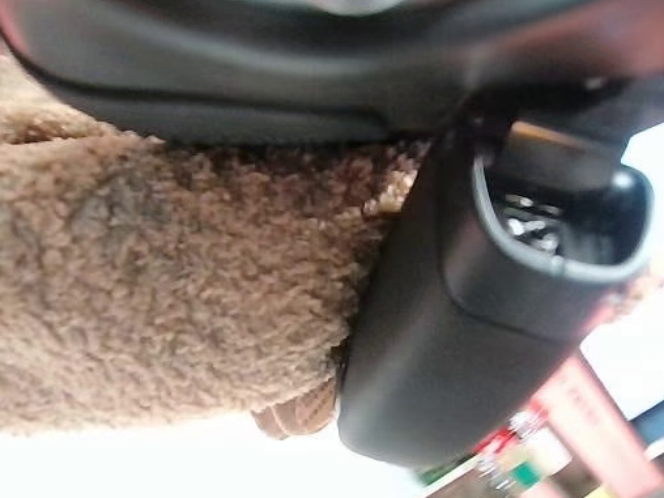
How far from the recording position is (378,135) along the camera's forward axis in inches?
2.70

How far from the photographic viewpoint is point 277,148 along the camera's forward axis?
73 millimetres

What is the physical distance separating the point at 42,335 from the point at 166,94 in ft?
0.164

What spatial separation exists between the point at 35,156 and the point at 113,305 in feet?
0.092

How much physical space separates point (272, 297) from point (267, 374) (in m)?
0.017

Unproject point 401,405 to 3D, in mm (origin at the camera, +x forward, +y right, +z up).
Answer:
(73, 13, -30)

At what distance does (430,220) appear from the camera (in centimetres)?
6.0

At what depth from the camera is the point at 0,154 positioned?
0.220ft

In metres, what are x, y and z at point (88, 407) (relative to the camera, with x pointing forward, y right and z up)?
(0.080, -0.050, -0.033)

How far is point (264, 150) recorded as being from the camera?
0.239ft

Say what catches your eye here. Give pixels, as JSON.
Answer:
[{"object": "cloth", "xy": [113, 279]}]

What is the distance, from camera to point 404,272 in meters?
0.065

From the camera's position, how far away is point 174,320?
0.234 ft

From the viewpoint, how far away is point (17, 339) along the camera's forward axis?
2.87 inches
